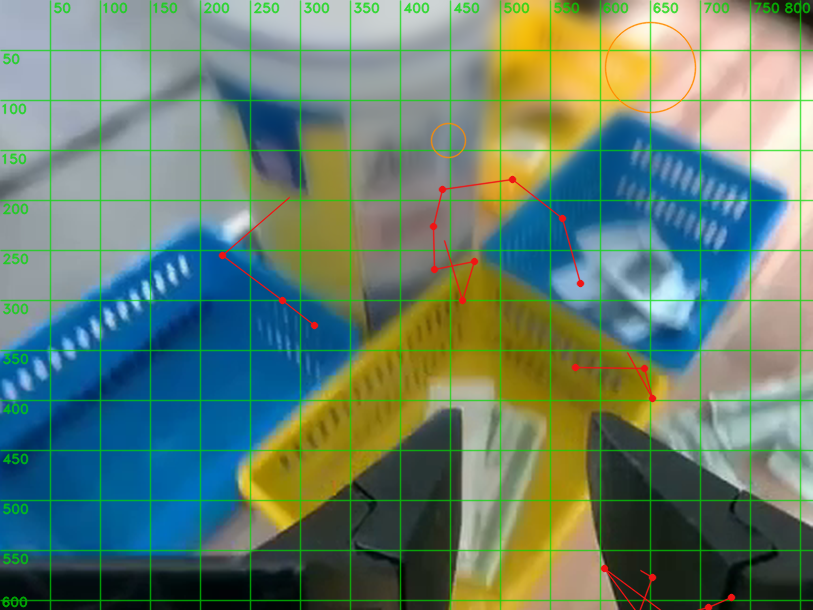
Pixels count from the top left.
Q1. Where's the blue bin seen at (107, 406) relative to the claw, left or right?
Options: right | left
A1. left

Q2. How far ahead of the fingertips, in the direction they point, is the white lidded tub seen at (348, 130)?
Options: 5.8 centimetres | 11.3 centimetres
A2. 11.3 centimetres

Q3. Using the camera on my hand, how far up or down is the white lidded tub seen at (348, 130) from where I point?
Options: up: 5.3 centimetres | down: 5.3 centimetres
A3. up: 5.3 centimetres

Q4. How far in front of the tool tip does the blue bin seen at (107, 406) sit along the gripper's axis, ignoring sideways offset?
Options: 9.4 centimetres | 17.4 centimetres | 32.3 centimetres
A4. 17.4 centimetres

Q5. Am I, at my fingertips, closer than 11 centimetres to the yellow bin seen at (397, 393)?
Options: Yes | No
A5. No

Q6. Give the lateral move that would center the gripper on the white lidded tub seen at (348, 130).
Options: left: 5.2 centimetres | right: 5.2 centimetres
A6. left: 5.2 centimetres

